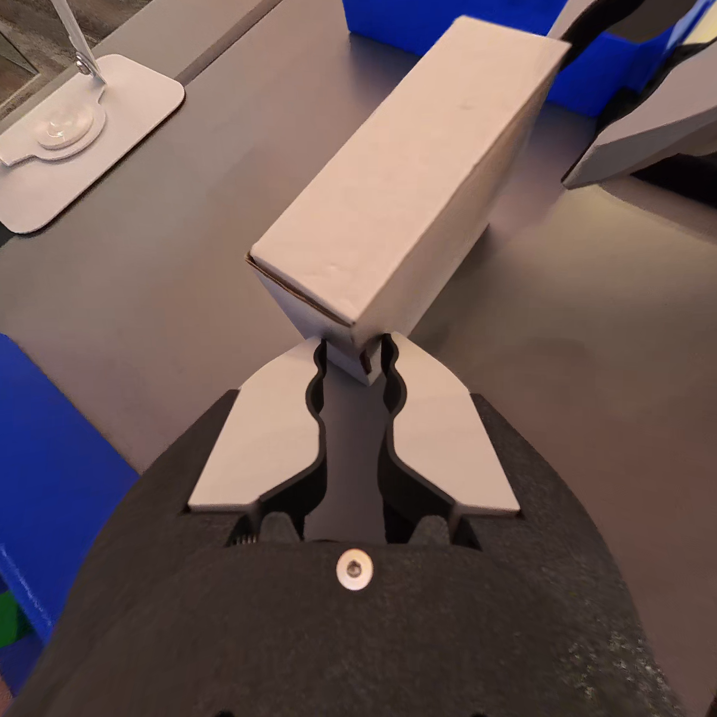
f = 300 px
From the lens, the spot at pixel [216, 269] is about 9.7in away.
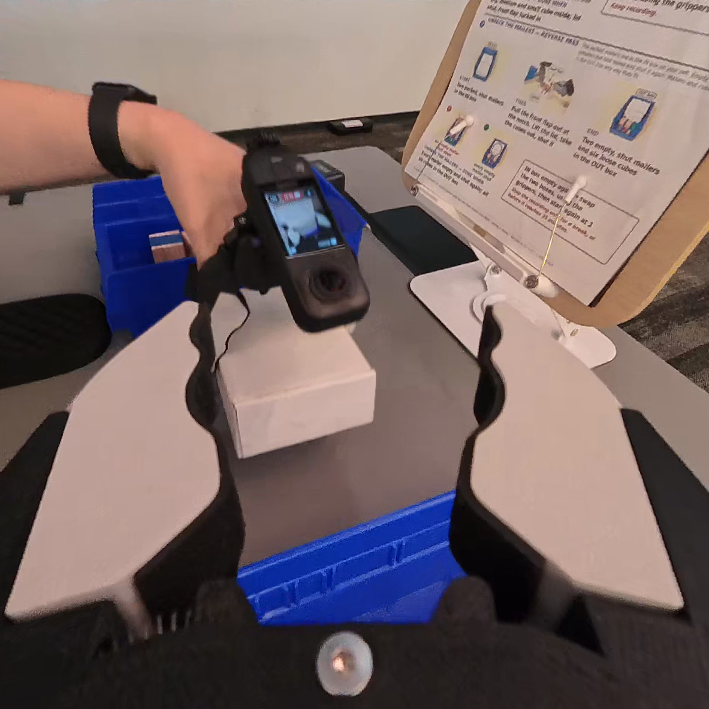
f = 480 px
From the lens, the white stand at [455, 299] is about 24.3in away.
